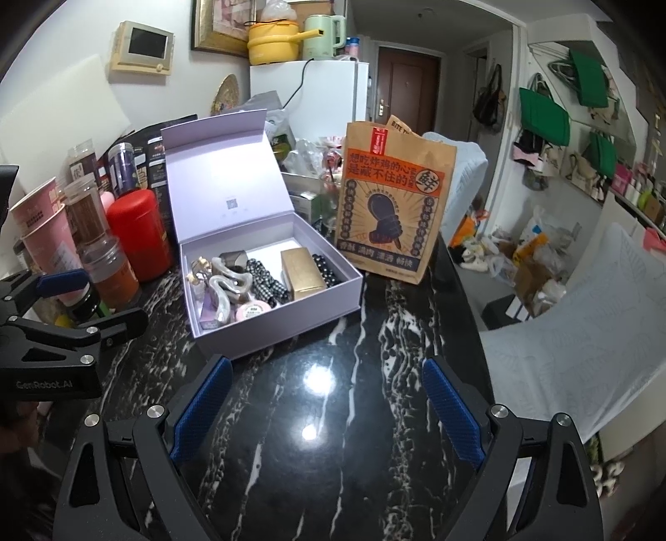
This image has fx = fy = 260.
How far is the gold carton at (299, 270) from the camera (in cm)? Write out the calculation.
Physical size ≈ 4.7 cm
Edge pixels: (286, 276), (316, 265)
Apparent size = √((316 - 286)² + (276 - 265)²) = 32 px
Depth = focal length × physical size / apparent size = 260 × 4.7 / 32 = 38.2 cm
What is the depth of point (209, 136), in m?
0.430
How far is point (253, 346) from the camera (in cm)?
29.8
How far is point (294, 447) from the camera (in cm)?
21.8
